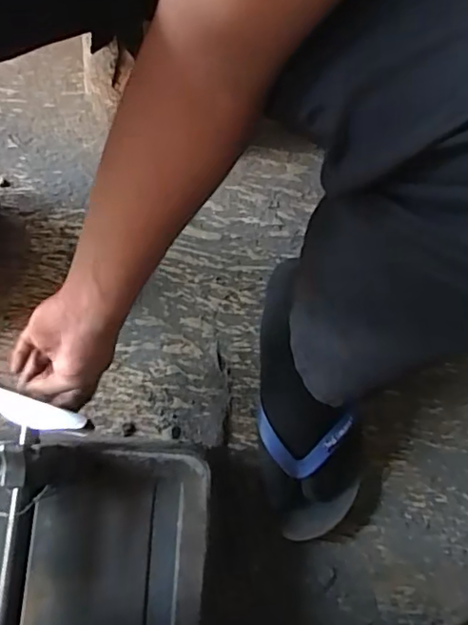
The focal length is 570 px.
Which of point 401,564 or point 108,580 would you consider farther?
point 401,564

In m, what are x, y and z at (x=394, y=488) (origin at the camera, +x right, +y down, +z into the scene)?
(0.164, 0.179, 0.604)

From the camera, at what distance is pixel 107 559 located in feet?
1.672

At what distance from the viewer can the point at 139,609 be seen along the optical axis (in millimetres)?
505

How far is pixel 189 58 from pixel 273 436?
371mm

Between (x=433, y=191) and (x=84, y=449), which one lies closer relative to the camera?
(x=433, y=191)

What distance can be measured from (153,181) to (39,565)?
36.1 cm

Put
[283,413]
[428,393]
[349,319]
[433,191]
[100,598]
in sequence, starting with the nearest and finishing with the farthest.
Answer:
[433,191] → [349,319] → [100,598] → [283,413] → [428,393]

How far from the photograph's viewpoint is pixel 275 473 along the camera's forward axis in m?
0.566

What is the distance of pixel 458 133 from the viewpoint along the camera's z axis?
19.3cm

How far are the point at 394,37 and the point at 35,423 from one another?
1.340 ft

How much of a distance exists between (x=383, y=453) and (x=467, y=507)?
0.319 feet

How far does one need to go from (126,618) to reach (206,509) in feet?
0.369

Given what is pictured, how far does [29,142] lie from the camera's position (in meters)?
0.656

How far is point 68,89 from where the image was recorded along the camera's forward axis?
0.668 metres

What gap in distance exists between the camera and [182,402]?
0.606 meters

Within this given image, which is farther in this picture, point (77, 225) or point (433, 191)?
point (77, 225)

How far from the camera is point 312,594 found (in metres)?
0.574

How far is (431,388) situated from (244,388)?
0.655ft

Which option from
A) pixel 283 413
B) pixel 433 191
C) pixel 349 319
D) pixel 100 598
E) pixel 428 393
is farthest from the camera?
pixel 428 393

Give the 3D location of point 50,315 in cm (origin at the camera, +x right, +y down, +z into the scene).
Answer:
(-14.7, 0.2, 45.0)

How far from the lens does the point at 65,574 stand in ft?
1.647

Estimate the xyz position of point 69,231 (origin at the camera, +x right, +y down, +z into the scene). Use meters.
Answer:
(-0.188, -0.092, 0.637)
